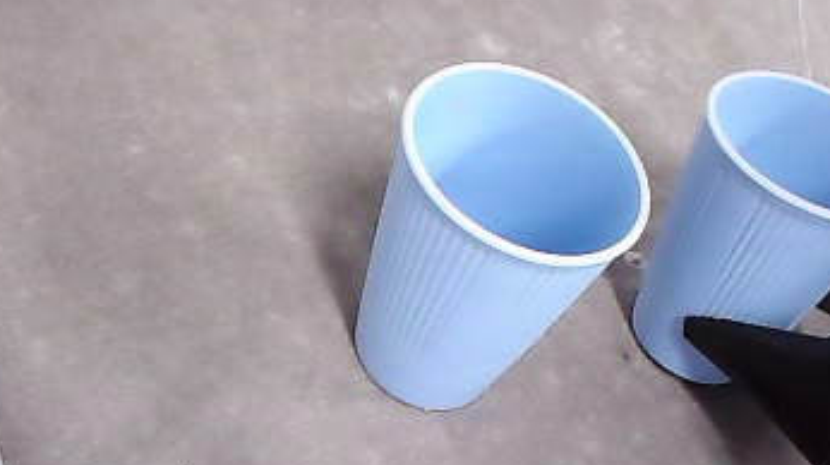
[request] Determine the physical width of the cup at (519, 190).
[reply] 7.4 cm
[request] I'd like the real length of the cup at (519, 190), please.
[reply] 11.7 cm
